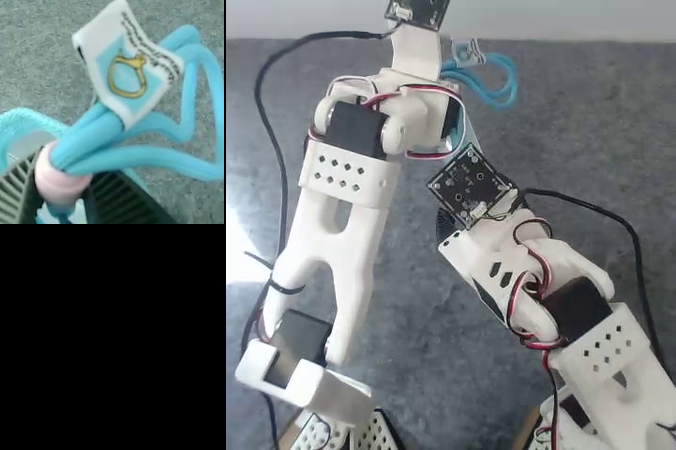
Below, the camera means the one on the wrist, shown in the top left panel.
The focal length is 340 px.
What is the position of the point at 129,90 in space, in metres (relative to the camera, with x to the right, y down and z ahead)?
(0.005, -0.006, 0.096)

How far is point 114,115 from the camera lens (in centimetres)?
9.5

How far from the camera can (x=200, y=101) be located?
304 mm

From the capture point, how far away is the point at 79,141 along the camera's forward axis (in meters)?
0.097

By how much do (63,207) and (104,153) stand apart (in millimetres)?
24

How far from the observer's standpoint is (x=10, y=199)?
0.317ft

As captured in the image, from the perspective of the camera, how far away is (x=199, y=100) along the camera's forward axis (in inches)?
11.97

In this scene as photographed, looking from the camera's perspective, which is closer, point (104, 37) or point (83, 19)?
point (104, 37)

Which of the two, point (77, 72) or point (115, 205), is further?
point (77, 72)

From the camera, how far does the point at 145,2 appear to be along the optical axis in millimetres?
329

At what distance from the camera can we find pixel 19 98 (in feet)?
0.986

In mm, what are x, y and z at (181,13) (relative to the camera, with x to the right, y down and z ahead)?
(65, -93, 326)

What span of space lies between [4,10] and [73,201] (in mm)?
269

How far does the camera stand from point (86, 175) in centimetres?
10.6

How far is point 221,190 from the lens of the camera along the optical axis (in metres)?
0.283

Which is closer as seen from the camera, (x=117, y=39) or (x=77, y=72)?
(x=117, y=39)

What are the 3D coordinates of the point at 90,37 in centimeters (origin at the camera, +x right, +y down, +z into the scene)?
(-0.6, -2.0, 9.0)

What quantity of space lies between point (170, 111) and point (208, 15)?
10.2 cm

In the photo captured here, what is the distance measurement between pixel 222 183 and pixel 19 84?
0.196 m

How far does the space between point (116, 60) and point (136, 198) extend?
4.0cm
